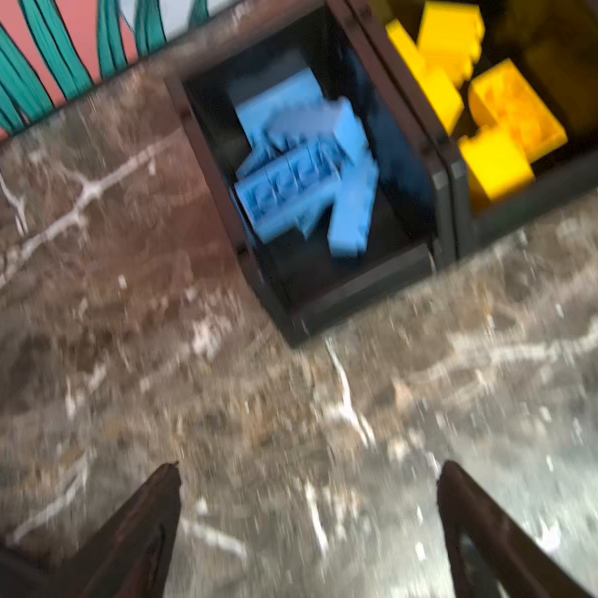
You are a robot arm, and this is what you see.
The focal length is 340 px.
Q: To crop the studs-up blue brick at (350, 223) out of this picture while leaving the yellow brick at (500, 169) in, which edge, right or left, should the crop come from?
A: left
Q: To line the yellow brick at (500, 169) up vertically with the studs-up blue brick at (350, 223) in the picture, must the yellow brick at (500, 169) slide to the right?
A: no
